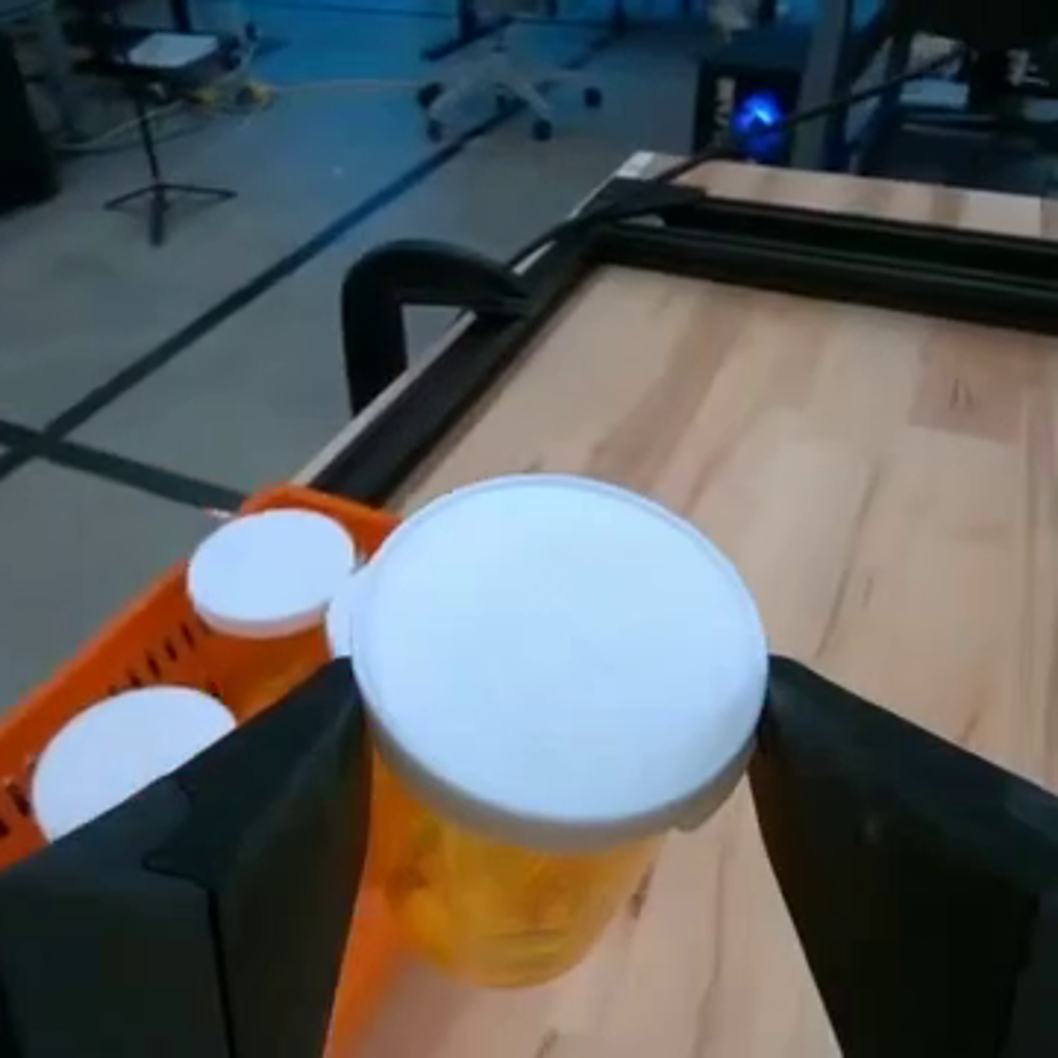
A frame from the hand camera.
Q1. Looking at the white cap located at <556, 627>, how wide is it in centimetres?
A1. It's about 4.2 cm across.

Q2. I need to know which is nearer the camera, the bottle located at <271, 568> or the white cap located at <556, 627>.
A2. The nearer one is the white cap.

